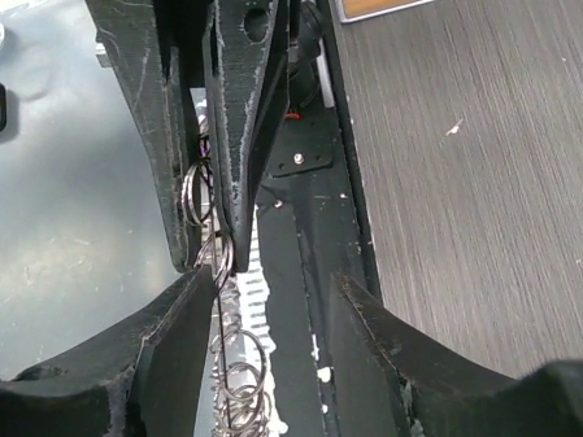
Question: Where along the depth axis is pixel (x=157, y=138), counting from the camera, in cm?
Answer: Estimated at 15.2 cm.

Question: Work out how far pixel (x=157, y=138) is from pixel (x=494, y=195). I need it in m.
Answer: approx 0.405 m

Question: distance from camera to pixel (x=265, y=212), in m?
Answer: 0.532 m or so.

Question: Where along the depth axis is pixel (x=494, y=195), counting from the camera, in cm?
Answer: Roughly 48.4 cm from the viewpoint.

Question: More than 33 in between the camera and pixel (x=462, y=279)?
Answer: no

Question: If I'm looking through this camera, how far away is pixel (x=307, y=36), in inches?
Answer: Roughly 17.0 in.

